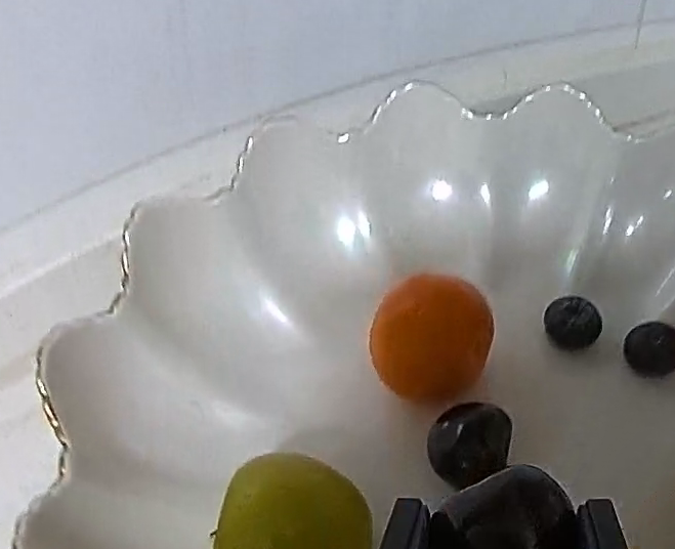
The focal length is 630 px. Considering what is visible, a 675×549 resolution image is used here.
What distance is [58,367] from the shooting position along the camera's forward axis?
181 millimetres

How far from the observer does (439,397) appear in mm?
208

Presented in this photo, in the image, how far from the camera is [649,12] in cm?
31.8

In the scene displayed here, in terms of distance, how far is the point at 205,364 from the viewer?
0.226 m

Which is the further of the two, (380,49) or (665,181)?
(380,49)

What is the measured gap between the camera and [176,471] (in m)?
0.198

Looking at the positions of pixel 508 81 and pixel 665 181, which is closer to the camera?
pixel 665 181

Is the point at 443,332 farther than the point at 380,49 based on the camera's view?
No

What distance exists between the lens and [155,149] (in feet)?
0.874

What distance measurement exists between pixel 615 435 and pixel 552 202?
0.333 ft

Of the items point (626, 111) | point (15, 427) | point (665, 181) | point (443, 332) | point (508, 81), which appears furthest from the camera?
point (626, 111)

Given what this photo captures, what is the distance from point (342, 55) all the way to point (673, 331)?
18.4 cm

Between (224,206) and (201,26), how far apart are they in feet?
0.249

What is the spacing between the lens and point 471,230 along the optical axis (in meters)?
0.259

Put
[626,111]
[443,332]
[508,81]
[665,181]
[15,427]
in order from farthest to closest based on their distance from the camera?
[626,111]
[508,81]
[15,427]
[665,181]
[443,332]

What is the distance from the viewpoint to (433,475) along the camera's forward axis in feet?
0.664

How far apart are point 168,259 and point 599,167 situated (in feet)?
0.570

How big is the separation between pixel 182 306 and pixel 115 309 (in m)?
0.028

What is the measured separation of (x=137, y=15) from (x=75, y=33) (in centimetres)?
2.5

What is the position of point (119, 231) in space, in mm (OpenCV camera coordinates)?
(-99, -21, 272)

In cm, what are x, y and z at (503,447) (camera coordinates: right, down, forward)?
(5.1, 5.4, 18.7)

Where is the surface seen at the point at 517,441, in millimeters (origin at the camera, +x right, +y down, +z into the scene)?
(62, 58, 206)

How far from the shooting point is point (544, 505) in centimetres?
10.6
